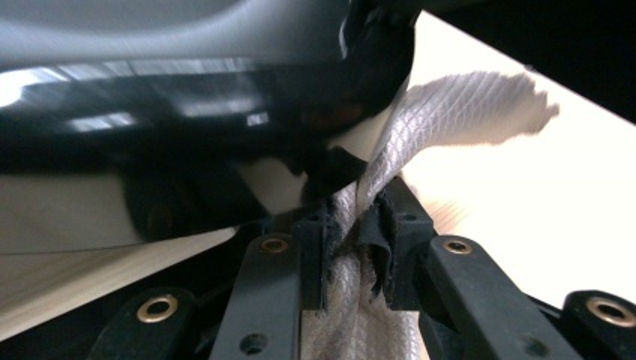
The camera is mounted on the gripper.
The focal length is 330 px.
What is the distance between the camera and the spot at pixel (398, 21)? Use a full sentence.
As far as I can tell, the spot at pixel (398, 21) is 7 centimetres from the camera.
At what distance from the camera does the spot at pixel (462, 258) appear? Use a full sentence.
Seen from the camera, the spot at pixel (462, 258) lies at a depth of 6 centimetres.
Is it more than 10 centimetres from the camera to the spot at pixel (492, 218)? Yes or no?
Yes.
